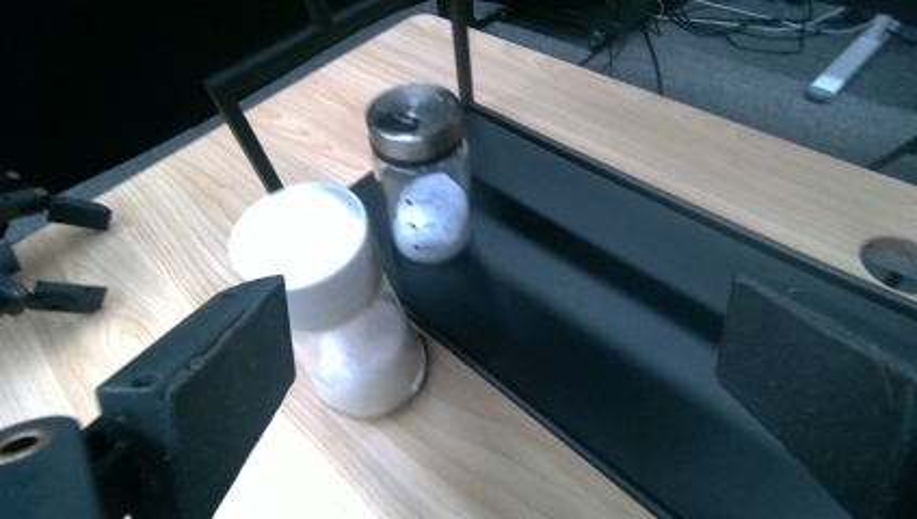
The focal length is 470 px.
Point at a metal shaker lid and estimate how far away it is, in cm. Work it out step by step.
Location: (416, 120)
Edges: (368, 123), (461, 123)
Size in the image = 461 - 368 = 93 px
Actual size ≈ 5.0 cm
Depth = focal length × actual size / size in the image = 470 × 5.0 / 93 = 25.3 cm
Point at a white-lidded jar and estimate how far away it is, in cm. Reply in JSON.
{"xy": [301, 238], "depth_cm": 17.9}
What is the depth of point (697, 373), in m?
0.259
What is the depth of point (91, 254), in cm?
37.8
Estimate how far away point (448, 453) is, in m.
0.255
